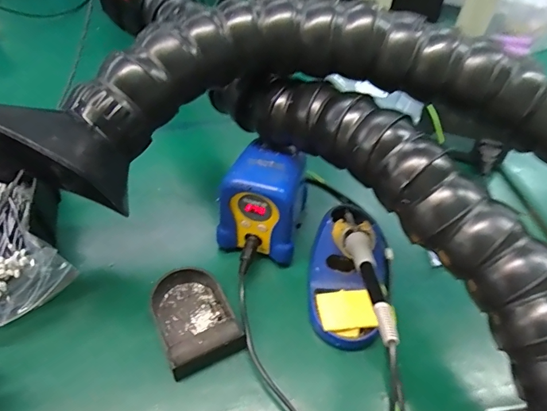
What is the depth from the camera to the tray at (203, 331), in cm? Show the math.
Opposite edges: (168, 273), (213, 363)
Real size across the view ≈ 10.3 cm
Size in pixels = √((213 - 168)² + (363 - 273)²) = 101 px
Focal length ≈ 420 px
Depth = focal length · real size / size in pixels = 420 · 10.3 / 101 = 42.8 cm
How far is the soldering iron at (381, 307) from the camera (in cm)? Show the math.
Opposite edges: (352, 229), (390, 345)
Real size across the view ≈ 10.3 cm
Size in pixels = √((390 - 352)² + (345 - 229)²) = 122 px
Depth = focal length · real size / size in pixels = 420 · 10.3 / 122 = 35.5 cm
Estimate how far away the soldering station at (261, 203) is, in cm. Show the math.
Opposite edges: (258, 139), (258, 252)
Real size across the view ≈ 13.1 cm
Size in pixels = 252 - 139 = 113 px
Depth = focal length · real size / size in pixels = 420 · 13.1 / 113 = 48.7 cm
